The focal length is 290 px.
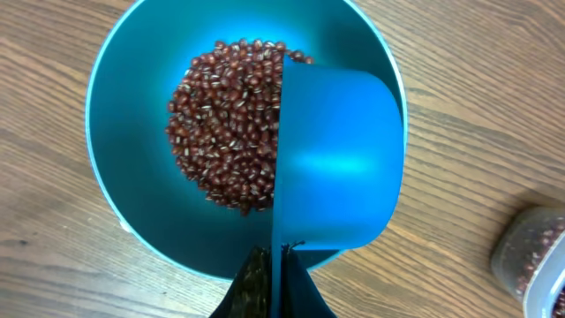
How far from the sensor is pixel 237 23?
18.4 centimetres

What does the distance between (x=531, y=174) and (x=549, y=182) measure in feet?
0.06

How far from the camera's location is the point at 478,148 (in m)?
0.25

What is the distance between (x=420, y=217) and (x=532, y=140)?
0.12 m

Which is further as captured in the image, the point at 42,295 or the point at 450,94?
the point at 42,295

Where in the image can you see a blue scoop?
[340,159]

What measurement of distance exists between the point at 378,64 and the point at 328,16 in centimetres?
3.8

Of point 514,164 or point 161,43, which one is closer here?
point 161,43

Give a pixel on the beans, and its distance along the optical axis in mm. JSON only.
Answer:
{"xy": [224, 141], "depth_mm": 192}

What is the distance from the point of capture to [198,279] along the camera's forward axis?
0.27 metres

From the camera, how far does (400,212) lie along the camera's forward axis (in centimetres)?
26.2

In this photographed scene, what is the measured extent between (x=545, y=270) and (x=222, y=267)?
0.740ft

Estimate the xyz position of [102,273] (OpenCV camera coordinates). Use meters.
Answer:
(-0.167, 0.109, 0.268)

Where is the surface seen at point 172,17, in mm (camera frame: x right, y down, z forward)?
(-60, -78, 158)

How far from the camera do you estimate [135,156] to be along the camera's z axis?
0.18m

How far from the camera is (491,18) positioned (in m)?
0.24

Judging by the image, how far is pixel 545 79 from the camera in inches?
9.62

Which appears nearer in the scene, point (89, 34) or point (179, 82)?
point (179, 82)

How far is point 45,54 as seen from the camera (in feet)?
0.77
